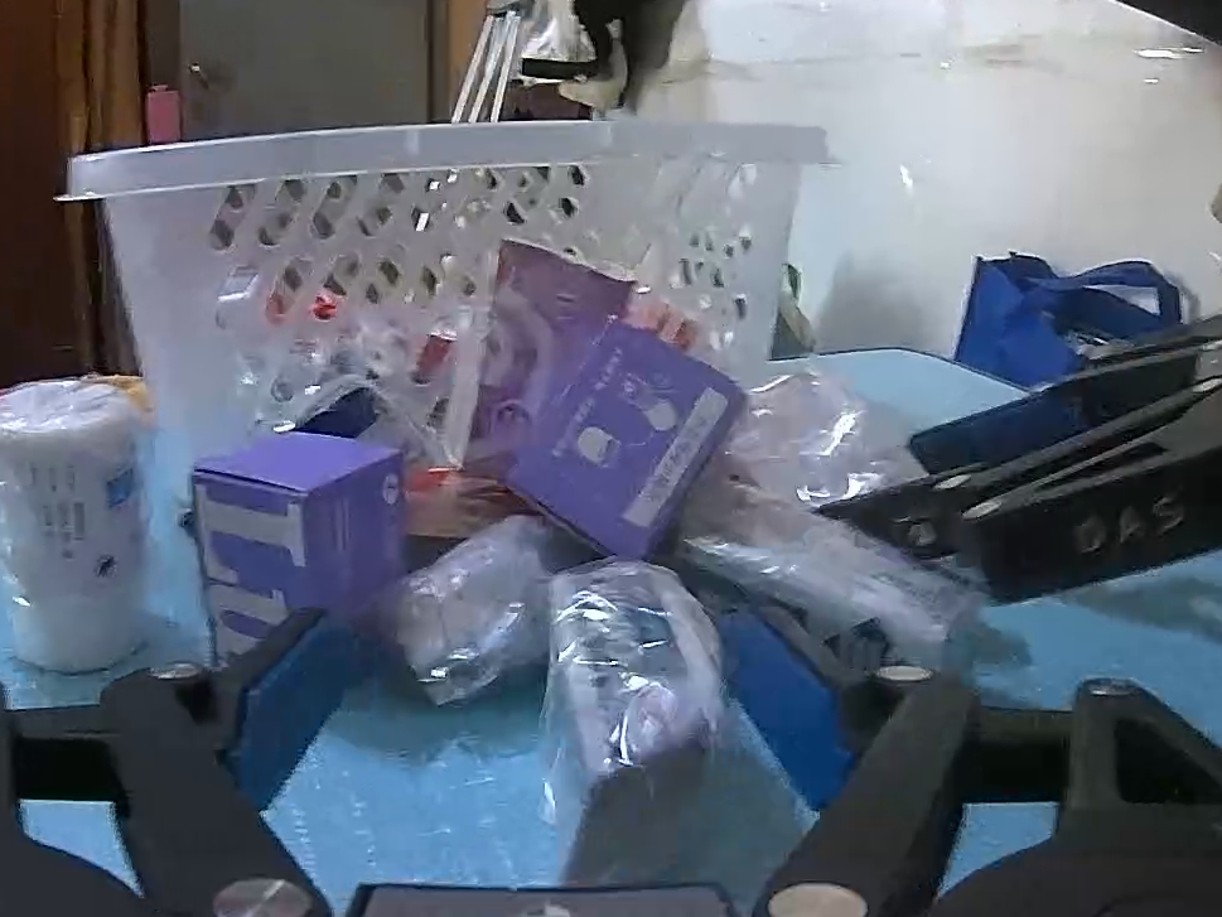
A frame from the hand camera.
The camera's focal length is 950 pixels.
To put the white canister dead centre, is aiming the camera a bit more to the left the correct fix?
yes
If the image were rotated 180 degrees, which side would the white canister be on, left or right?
right
